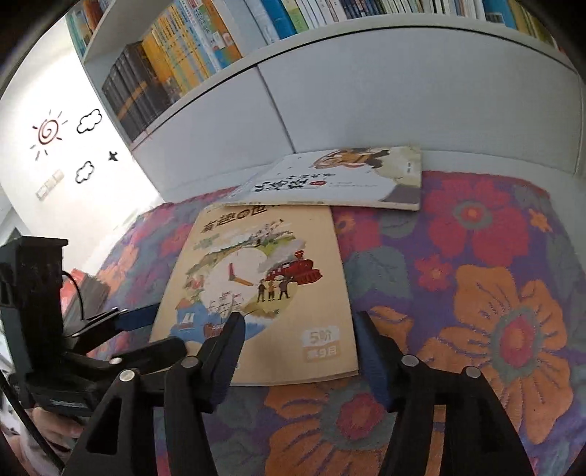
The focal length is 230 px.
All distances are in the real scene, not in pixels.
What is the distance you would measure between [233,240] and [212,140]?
0.284m

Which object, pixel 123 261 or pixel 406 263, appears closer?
pixel 406 263

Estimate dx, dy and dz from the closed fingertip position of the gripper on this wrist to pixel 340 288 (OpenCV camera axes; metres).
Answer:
(0.029, -0.018, 0.016)

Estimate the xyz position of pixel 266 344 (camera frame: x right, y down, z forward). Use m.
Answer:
(-0.018, 0.055, 0.140)

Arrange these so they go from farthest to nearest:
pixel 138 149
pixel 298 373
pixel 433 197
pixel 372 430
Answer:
pixel 138 149 → pixel 433 197 → pixel 298 373 → pixel 372 430

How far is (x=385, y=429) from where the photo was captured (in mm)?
88

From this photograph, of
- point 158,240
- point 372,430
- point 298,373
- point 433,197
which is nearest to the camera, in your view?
point 372,430

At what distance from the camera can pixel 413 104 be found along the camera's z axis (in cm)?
20.9

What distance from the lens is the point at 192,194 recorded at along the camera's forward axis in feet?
1.466

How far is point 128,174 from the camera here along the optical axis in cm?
130.8

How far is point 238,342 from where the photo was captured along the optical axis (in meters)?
0.100

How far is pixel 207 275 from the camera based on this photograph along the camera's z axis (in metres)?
0.205

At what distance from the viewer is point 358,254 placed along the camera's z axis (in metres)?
0.172

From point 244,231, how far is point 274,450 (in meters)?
0.196

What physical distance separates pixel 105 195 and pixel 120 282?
1497mm

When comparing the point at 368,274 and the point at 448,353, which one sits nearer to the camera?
the point at 448,353

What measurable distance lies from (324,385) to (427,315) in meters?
0.076

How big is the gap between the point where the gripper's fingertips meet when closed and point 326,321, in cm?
1.9

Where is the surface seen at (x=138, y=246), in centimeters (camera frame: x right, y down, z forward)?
(-29.7, -2.5, 35.7)

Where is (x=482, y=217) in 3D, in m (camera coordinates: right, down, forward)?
(0.166, -0.037, 0.145)

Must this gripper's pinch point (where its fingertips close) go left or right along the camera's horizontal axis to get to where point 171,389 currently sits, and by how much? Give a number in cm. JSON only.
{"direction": "left", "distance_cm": 4.1}

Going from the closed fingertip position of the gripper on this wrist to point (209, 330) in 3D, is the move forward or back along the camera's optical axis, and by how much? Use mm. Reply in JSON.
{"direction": "forward", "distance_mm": 32}

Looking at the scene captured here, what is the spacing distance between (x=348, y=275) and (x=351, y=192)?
0.093 meters

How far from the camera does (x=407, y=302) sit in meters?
0.132

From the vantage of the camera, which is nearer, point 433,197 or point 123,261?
point 433,197

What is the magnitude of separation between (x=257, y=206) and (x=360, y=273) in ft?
0.479

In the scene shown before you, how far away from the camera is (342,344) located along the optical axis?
0.122m
